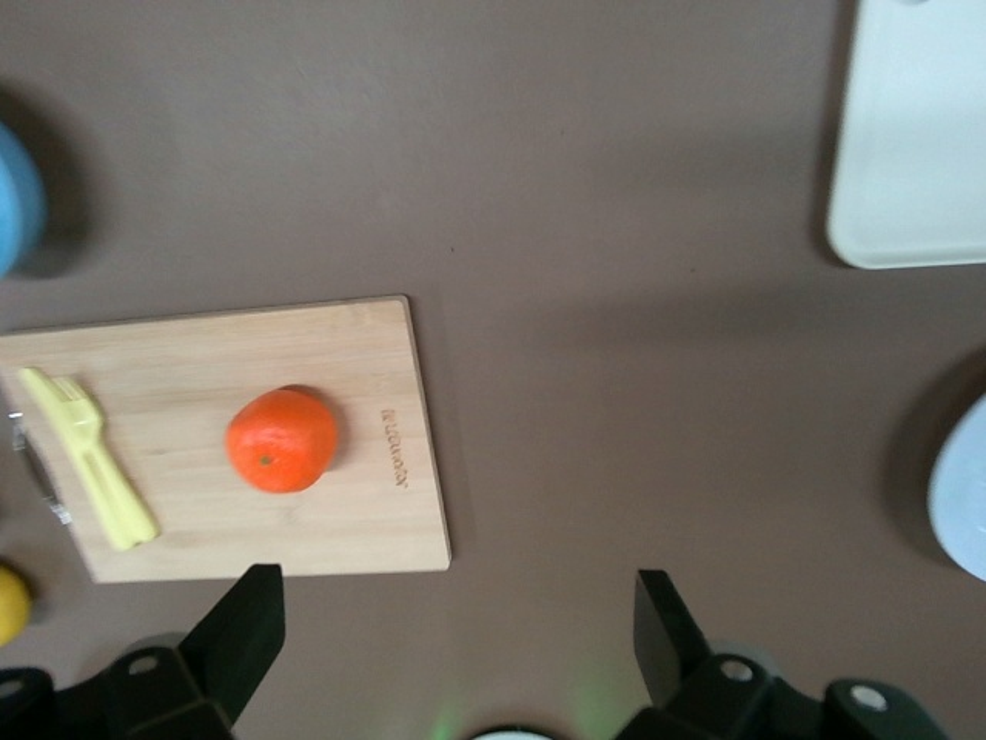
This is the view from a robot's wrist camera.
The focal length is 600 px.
Measured horizontally, which side edge of the photo is a longer distance from the orange at (282, 440): right or left? Answer: right
If this photo were printed across a two-page spread, which page would the orange at (282, 440) be on, left or right? Answer: left
Would you need to subtract from the cutting board at (170, 381)'s x-coordinate to reach the centre's x? Answer: no
